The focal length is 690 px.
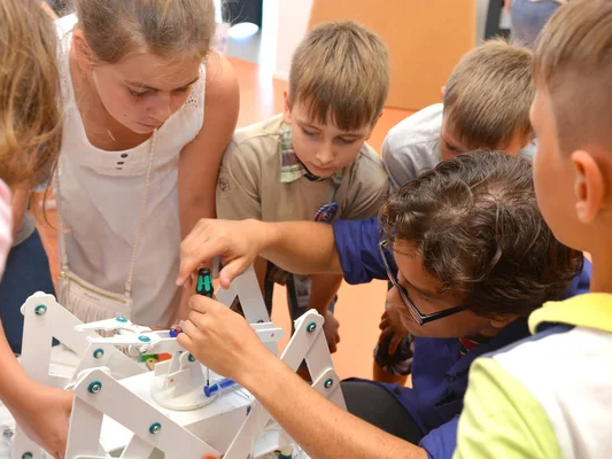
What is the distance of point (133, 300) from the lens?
1.50 metres

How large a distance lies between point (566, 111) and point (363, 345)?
1500 millimetres

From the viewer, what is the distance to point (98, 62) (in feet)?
3.58

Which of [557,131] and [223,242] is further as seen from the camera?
[223,242]

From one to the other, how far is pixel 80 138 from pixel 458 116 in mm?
700

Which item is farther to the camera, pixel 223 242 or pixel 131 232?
pixel 131 232

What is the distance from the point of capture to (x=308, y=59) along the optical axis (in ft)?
4.14

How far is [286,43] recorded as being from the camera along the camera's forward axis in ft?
12.6

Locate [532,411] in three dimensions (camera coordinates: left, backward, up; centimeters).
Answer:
(-18, -53, -14)

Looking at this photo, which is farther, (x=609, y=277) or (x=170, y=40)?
(x=170, y=40)

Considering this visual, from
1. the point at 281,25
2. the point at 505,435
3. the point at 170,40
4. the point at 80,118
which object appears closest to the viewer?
the point at 505,435

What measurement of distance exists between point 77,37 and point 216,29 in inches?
9.1

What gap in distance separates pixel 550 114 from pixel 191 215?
0.95m

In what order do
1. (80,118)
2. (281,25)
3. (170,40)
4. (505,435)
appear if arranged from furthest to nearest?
(281,25)
(80,118)
(170,40)
(505,435)

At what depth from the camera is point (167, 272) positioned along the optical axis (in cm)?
149

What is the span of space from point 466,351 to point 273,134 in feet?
1.86

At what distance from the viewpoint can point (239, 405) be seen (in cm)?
97

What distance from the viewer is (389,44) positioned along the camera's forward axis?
10.0ft

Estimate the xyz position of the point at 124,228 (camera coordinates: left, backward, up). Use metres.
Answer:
(0.38, -1.44, 0.00)

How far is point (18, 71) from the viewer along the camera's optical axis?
23.8 inches

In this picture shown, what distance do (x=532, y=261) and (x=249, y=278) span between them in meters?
0.44

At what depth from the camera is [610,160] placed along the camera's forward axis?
0.54m

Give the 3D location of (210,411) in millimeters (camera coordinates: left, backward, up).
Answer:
(132, -952, -253)
